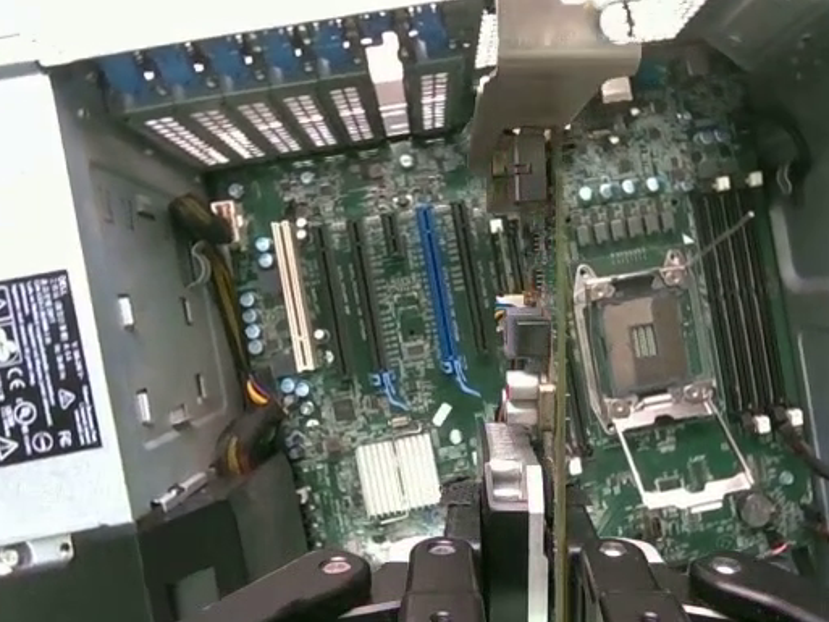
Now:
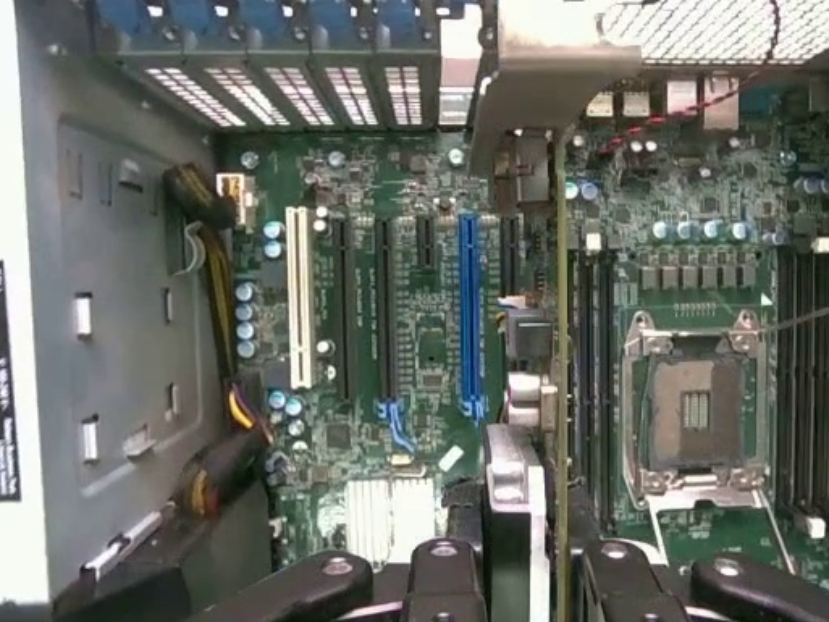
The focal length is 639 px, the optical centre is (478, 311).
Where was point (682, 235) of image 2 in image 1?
[606, 195]
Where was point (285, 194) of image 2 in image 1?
[269, 214]
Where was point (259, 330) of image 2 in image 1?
[264, 330]
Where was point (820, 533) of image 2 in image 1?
[766, 428]
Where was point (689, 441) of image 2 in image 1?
[642, 369]
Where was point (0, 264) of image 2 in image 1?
[65, 272]
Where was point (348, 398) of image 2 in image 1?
[346, 374]
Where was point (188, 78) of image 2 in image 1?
[179, 124]
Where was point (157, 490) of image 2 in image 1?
[200, 454]
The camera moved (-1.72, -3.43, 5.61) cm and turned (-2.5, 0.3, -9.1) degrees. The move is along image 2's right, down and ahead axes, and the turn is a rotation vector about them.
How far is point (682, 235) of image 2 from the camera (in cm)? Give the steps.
Same point in image 1: (606, 195)
Lens distortion: small
Without the rotation = (606, 195) rotated by (2.5, -0.3, 9.1) degrees = (623, 188)
Shift in x = 623 - 682 = -59 px
Pixels from centre = 623 - 478 = 145 px
Depth = (focal length · move right - pixels from centre · move ahead) / shift = (639 · (-1.72) - 145 · 5.61) / (-59) = (-1099.08 - 813.45) / (-59) = -1912.53 / (-59) = 32.4 cm
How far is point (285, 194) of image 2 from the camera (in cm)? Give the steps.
Same point in image 1: (269, 214)
Lens distortion: small
Without the rotation = (269, 214) rotated by (2.5, -0.3, 9.1) degrees = (284, 153)
Shift in y = 153 - 194 = -41 px
Pixels from centre = 153 - 311 = -158 px
Depth = (focal length · move down - pixels from centre · move ahead) / shift = (639 · (-3.43) - (-158) · 5.61) / (-41) = (-2191.77 - (-886.38)) / (-41) = -1305.39 / (-41) = 31.8 cm
